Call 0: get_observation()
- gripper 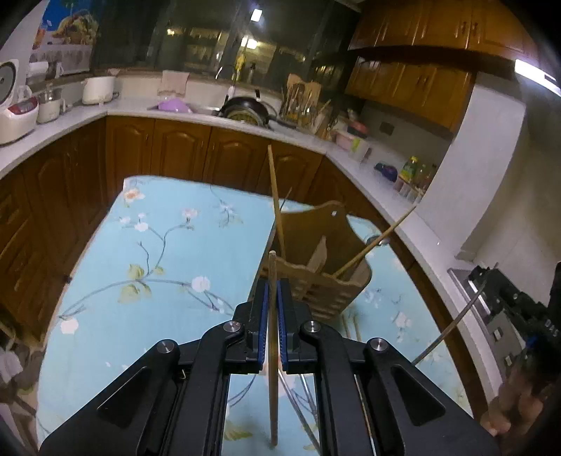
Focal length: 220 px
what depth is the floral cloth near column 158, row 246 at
0.36 metres

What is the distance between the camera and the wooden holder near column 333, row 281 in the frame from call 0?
0.27 metres

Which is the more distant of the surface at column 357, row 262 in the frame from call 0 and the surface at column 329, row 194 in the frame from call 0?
The surface at column 329, row 194 in the frame from call 0

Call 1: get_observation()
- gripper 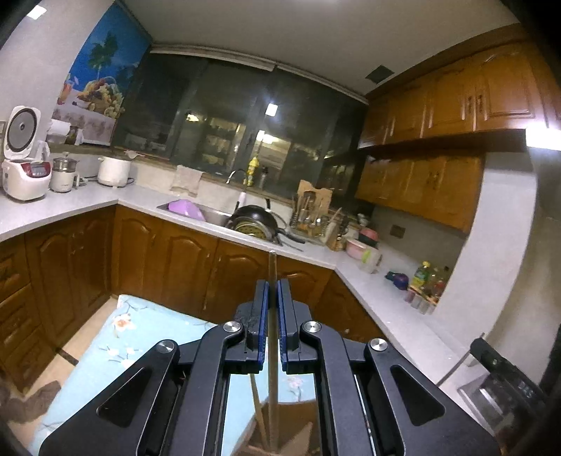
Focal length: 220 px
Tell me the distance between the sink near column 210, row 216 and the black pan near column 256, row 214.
0.42 metres

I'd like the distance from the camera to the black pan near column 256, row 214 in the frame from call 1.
1.32 metres

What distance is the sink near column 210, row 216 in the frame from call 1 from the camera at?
1.55 metres

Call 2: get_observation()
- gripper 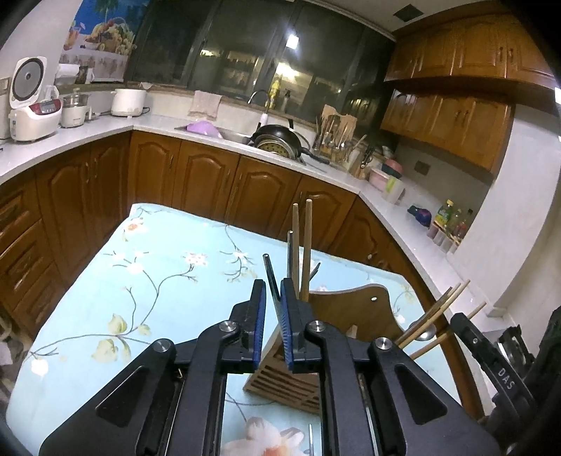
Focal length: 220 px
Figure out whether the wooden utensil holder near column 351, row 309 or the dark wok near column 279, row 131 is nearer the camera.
The wooden utensil holder

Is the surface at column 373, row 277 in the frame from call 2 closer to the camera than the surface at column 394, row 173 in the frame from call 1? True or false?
True

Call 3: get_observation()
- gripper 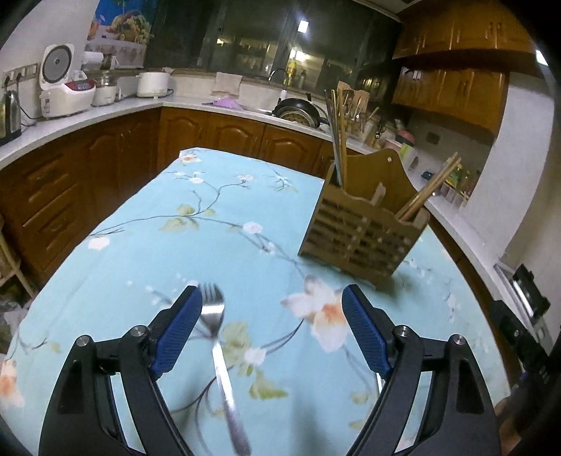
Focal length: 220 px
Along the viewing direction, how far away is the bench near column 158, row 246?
0.25 metres

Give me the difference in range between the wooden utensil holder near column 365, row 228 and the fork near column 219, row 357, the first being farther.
0.09 metres

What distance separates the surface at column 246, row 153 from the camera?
1.29 metres

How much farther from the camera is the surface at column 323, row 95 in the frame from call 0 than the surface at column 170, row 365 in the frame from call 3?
1.57 metres

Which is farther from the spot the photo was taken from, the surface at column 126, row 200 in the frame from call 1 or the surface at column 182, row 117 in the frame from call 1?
The surface at column 182, row 117 in the frame from call 1

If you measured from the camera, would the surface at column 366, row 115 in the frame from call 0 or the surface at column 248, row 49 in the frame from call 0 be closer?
The surface at column 248, row 49 in the frame from call 0

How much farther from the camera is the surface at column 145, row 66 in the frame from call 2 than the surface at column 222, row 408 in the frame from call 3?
1.17 metres

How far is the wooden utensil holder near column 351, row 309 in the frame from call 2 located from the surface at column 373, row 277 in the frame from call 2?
0.39 metres

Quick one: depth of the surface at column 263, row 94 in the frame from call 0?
1.43 metres

